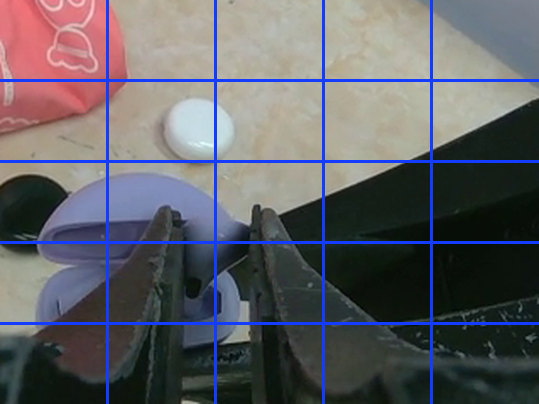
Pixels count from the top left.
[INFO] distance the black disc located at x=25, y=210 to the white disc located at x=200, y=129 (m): 0.129
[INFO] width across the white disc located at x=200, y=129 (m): 0.050
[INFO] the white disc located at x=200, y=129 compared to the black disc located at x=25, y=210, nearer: black disc
